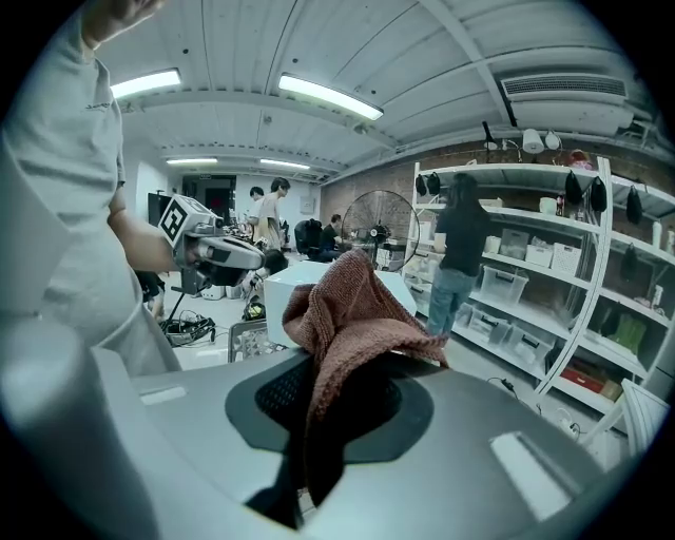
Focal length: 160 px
Which has the lower depth value, point column 421, row 272 or point column 386, row 169?
point column 421, row 272
which one closer to camera, point column 246, row 334 or point column 209, row 154?
point column 246, row 334
the depth at point column 259, row 166? Give it in m. A rough figure will do. Digits only.
3.7
What depth does the camera see point column 195, row 276 at? Give it in m. A rough figure will do. Digits only.
0.2
How far back from the lens is point column 284, row 209? Give it in m. A rough figure will do. Digits only.
4.9
If I drew a straight line from point column 386, row 169 to point column 246, row 334, how long would it be? Give it in m. A rough figure will do. Digits only.
3.5
Can you estimate how far point column 259, row 166 is from point column 421, row 272? Give it in m. A rough figure will do. Digits only.
4.7
Judging from the image, how far is point column 195, row 276 from point column 209, row 154? Give it in m. A rough figure will do. Digits only.
4.4
